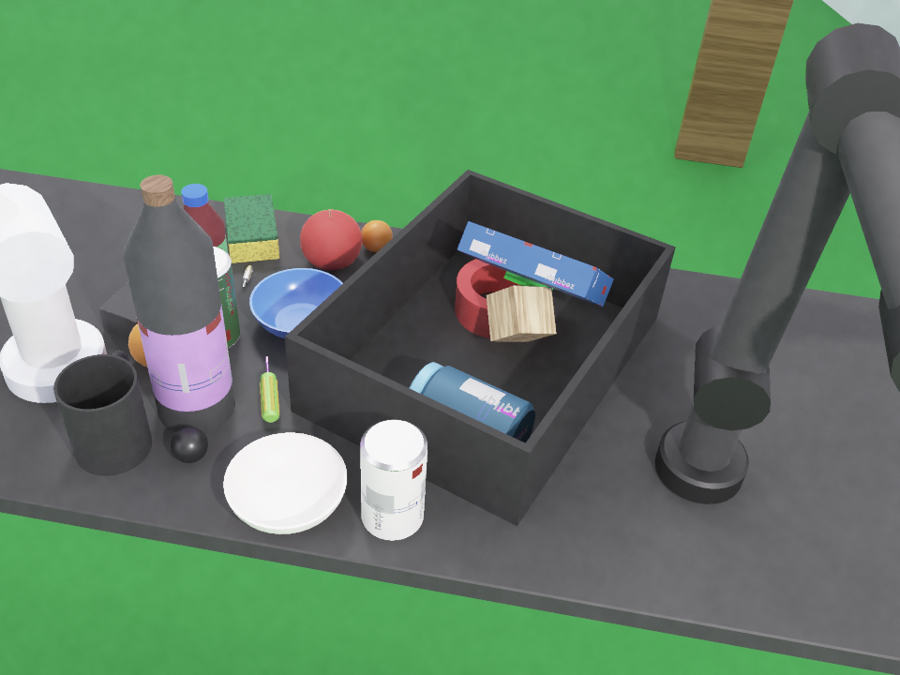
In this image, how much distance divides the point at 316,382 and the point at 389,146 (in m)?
1.973

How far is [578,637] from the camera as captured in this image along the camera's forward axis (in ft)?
5.821

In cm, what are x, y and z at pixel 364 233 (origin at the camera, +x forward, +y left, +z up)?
(134.2, 11.8, 14.3)

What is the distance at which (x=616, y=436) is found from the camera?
44.80 inches

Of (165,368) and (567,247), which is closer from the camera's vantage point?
(165,368)

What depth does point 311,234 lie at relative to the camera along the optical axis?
1.283 metres

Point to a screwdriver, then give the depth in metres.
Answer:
[269,396], 1.129 metres

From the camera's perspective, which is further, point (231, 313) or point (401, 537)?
point (231, 313)

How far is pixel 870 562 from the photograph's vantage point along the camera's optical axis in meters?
1.027

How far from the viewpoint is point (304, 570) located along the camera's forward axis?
1.846 metres

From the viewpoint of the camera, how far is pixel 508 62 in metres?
3.384

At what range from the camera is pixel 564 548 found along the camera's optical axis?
101.9 cm

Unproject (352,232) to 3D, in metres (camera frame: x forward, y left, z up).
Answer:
(1.292, 0.130, 0.140)

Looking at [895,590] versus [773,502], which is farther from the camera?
[773,502]

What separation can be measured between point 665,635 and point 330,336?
39.67 inches

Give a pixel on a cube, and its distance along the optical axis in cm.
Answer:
(520,313), 114.2 cm

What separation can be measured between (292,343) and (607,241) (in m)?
0.441

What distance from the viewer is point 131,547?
1.862 m

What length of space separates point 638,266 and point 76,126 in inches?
88.27
